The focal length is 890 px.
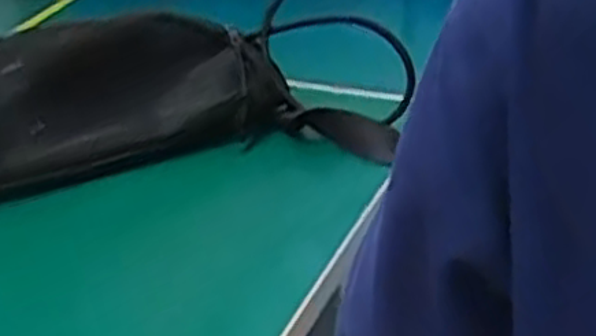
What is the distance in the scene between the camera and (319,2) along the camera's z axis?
676mm

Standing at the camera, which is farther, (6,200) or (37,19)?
(37,19)

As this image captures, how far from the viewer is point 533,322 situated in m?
0.281

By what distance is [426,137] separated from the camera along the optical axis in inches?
11.64

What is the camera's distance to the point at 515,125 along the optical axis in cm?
25.8

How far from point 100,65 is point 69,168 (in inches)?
2.77

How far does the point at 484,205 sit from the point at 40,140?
1.214 feet

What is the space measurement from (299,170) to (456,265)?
1.078 ft

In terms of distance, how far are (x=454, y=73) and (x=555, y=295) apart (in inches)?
2.87

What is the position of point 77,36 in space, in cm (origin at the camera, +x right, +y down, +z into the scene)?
(-14.0, -8.4, 55.9)

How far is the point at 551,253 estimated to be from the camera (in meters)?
0.267

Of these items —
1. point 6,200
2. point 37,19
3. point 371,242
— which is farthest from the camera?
point 37,19

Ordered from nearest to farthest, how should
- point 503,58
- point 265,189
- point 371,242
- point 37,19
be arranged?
point 503,58 → point 371,242 → point 265,189 → point 37,19

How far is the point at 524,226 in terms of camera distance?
26.8 centimetres

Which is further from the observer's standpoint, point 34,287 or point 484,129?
point 34,287

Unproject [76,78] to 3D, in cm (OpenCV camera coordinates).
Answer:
(-14.4, -5.8, 56.8)

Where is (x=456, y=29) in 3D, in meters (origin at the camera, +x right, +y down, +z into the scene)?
(0.047, -0.041, 0.274)

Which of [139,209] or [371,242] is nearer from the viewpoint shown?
[371,242]

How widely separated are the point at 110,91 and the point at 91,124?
2.6cm

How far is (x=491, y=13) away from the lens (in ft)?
0.865

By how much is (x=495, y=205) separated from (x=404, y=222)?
4.4cm

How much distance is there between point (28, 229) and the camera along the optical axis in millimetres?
566

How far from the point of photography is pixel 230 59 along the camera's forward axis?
60.5 cm
